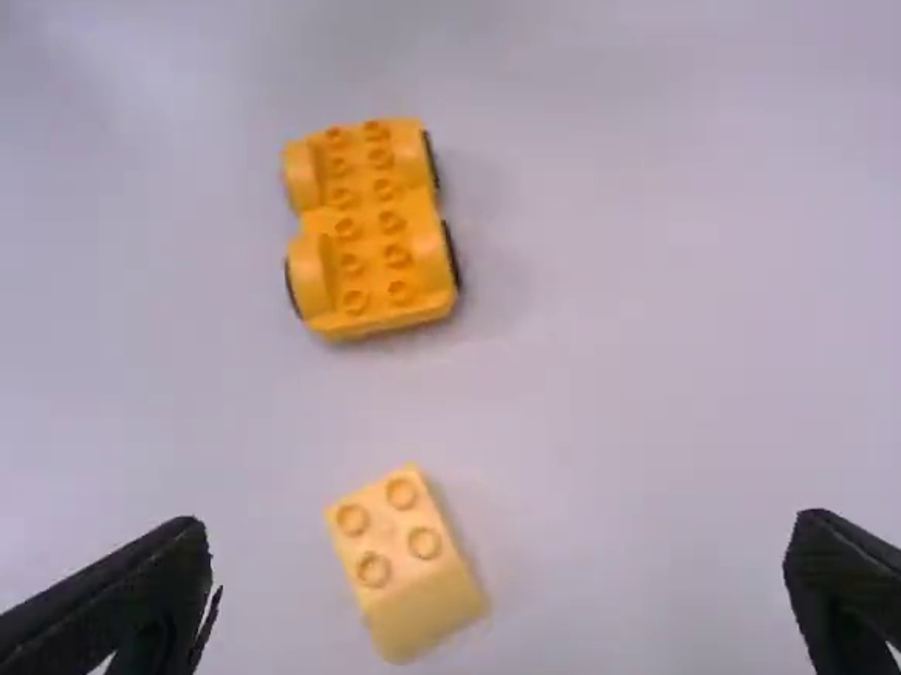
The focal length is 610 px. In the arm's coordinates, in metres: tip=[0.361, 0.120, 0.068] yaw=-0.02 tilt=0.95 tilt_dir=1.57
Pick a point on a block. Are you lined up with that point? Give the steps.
Block: at (418, 590)
Spot straight below the gripper: (513, 602)
Error right in the picture ≈ -0.027 m
Error up in the picture ≈ 0.001 m
Picture right, in the arm's axes = (cos(yaw), sin(yaw)) = (cos(-0.02), sin(-0.02)) = (1.000, -0.020)
Picture up, in the arm's axes = (-sin(yaw), cos(yaw)) = (0.020, 1.000)
Move = error right * picture right + error up * picture up = -0.027 * (1.000, -0.020) + 0.001 * (0.020, 1.000) = (-0.027, 0.002) m
New position = tip + move = (0.361, 0.120) + (-0.027, 0.002) = (0.334, 0.122) m
Length of the move = sqrt((-0.027)^2 + 0.002^2) = 0.027 m
Lined up (within 0.02 m)? 0.027 >= 0.02, so no
